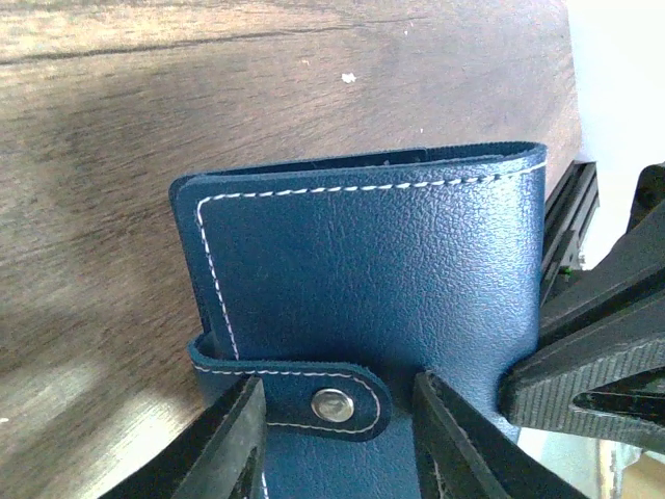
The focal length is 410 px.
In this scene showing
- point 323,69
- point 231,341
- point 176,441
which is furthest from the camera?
point 323,69

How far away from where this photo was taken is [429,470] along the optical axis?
8.5 cm

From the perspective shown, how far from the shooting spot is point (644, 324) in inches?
3.51

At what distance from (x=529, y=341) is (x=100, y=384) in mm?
103

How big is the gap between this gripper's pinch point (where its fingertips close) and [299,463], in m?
0.020

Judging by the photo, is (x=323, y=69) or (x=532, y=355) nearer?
(x=532, y=355)

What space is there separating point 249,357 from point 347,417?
2.5 centimetres

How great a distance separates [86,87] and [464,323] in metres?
0.103

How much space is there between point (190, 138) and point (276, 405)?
7.8cm

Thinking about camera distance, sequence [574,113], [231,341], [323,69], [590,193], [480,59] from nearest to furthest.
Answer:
1. [231,341]
2. [323,69]
3. [480,59]
4. [574,113]
5. [590,193]

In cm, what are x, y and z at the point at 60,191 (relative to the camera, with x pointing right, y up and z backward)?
(-6.3, 1.4, -9.2)

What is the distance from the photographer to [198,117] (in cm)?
11.9

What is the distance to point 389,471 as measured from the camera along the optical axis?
99 millimetres

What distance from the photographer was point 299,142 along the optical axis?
0.491 feet

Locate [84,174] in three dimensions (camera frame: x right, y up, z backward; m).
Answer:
(-0.060, 0.019, -0.096)

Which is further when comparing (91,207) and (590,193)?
(590,193)

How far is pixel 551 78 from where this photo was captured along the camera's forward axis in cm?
42.5

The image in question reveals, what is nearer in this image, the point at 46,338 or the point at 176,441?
the point at 176,441

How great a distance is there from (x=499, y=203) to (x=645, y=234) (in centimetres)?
6.1

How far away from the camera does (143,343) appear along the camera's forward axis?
10.6cm

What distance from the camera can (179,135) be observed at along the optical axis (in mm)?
114

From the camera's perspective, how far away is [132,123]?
4.12 inches

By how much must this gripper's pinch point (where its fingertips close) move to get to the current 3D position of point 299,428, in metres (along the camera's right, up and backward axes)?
(-0.009, -0.004, 0.005)

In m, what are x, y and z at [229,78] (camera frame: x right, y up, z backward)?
(-0.034, 0.055, -0.127)

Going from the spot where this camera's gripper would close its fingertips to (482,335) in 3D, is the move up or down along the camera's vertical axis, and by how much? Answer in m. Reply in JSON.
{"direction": "up", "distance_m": 0.017}

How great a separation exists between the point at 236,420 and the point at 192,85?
93 millimetres

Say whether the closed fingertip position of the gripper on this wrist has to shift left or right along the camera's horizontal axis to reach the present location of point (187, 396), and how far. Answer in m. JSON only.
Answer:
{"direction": "left", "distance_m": 0.043}
